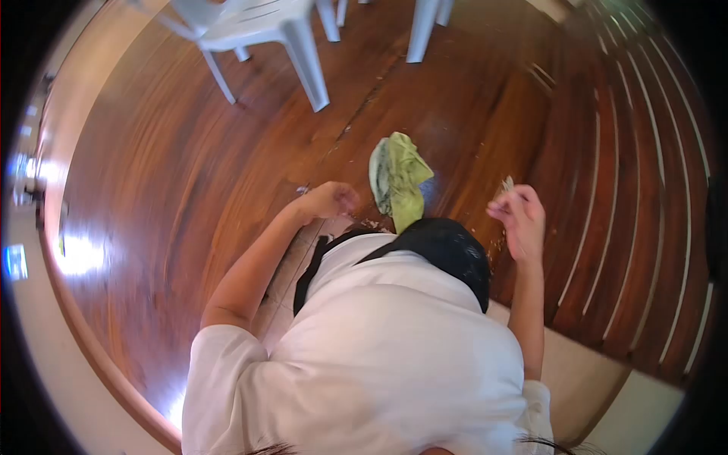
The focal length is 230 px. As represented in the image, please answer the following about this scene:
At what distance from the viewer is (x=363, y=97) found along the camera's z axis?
0.817 meters

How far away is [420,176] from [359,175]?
8.69 inches

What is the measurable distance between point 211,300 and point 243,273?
70mm

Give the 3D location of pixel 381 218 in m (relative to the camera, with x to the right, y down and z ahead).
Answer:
(0.048, -0.037, 0.808)

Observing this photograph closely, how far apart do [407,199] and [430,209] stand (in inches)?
4.01

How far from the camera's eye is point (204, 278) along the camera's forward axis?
30.47 inches

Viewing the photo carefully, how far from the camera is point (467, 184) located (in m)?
0.848

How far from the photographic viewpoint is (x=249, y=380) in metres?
0.145

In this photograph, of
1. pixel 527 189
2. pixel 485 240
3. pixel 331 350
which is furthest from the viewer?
pixel 485 240

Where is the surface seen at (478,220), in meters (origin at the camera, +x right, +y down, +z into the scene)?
(0.436, -0.037, 0.847)

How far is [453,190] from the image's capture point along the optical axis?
0.835 m

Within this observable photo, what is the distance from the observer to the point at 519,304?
0.305 metres

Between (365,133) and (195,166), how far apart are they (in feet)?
2.395

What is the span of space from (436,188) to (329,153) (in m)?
0.410

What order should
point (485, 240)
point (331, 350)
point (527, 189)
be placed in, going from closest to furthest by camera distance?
point (331, 350), point (527, 189), point (485, 240)

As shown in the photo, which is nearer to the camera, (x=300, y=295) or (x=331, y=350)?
(x=331, y=350)

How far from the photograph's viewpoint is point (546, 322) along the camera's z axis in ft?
1.429

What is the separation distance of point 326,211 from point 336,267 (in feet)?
0.312

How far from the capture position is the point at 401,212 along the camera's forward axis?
785mm

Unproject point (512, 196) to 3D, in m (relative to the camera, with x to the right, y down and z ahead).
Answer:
(0.226, -0.052, 0.310)

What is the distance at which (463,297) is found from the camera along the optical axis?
295 millimetres

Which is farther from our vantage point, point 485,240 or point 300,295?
point 485,240
